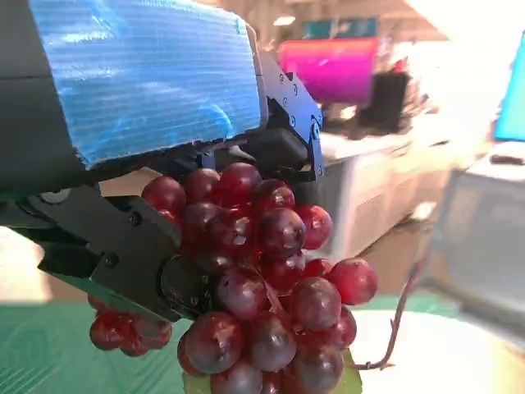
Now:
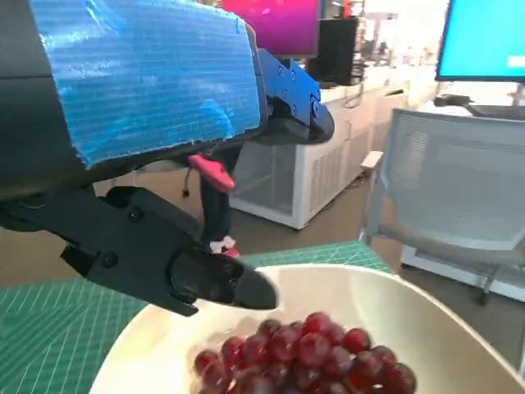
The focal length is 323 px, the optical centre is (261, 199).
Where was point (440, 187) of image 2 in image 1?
[493, 246]
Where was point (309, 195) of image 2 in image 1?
[349, 238]
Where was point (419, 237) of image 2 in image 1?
[467, 294]
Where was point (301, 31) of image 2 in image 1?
[355, 82]
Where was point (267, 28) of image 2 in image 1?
[320, 76]
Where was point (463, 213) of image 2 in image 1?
[517, 274]
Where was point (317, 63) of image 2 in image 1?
[368, 112]
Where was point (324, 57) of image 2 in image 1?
[375, 107]
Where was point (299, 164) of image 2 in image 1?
[342, 206]
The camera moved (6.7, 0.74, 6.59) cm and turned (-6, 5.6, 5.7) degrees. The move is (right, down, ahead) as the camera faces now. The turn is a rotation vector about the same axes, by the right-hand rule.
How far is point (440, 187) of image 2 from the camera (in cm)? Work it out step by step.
Same point in image 1: (493, 246)
Lens distortion: small
Corrected for the turn = (493, 246) rotated by (6, -5.6, -5.7) degrees = (449, 190)
Disparity in x = 449 - 440 = 9 px, too small to triangulate
Estimated depth ~ 94.1 cm
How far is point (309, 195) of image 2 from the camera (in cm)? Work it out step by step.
Same point in image 1: (349, 238)
Lens distortion: small
Corrected for the turn = (349, 238) rotated by (6, -5.6, -5.7) degrees = (317, 196)
Disparity in x = 317 - 309 = 8 px, too small to triangulate
Estimated depth ~ 207.4 cm
